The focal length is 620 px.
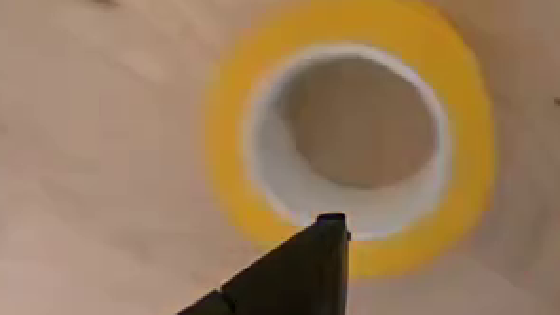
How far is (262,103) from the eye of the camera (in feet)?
0.431

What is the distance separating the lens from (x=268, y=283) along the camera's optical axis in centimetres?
7.8

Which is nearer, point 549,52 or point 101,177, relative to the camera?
point 549,52

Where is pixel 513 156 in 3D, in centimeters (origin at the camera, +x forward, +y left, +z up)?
(14.3, -5.7, 0.0)

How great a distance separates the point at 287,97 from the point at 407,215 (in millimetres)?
39

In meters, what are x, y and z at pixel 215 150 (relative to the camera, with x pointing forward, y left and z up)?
(0.138, 0.013, 0.002)

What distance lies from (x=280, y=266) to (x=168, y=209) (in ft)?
0.313

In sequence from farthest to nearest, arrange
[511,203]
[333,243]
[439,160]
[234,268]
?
1. [234,268]
2. [511,203]
3. [439,160]
4. [333,243]

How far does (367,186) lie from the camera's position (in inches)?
6.13

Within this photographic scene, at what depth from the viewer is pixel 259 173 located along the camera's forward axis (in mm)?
135

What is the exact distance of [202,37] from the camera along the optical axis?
15.6 cm

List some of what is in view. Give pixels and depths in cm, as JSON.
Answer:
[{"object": "yellow tape roll", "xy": [352, 128], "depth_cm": 15.2}]

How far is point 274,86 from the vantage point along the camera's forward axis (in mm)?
129

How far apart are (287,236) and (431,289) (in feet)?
0.160

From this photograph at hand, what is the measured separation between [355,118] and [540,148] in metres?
0.046

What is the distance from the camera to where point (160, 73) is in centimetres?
16.2

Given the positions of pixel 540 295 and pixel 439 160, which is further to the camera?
pixel 540 295

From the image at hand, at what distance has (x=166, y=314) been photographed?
0.185 meters
